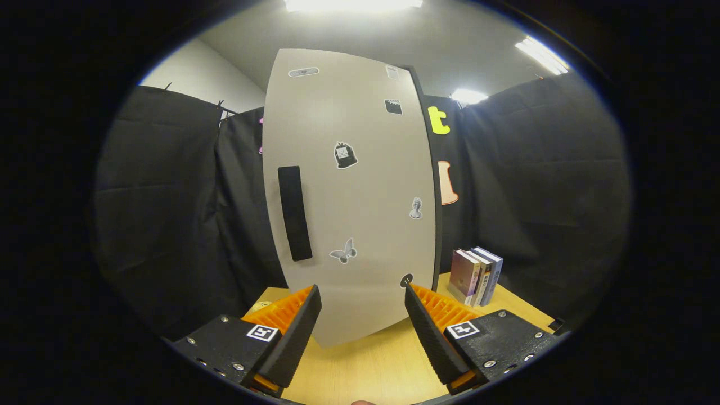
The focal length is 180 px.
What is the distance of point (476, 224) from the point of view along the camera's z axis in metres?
1.022

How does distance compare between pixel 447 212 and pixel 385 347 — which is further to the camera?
pixel 447 212

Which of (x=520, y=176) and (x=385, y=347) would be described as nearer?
(x=385, y=347)

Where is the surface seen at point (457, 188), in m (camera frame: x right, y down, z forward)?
(0.563, -0.153, 1.027)

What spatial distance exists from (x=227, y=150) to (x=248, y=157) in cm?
18.3

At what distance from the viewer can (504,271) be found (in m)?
0.813

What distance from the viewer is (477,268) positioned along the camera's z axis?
1.593 feet

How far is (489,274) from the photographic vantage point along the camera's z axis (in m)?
0.459

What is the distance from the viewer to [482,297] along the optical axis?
48.1 centimetres

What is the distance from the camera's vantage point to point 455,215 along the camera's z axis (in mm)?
1026

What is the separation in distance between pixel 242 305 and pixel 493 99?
2093 mm

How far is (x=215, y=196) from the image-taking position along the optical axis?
31.22 inches

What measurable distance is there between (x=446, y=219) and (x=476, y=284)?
1.912 feet

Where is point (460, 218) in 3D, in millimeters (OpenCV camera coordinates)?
(590, 61, 1029)

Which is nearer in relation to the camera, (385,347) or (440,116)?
(385,347)

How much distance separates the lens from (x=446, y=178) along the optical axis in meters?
1.020

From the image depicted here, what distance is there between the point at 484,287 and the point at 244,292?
1157 mm
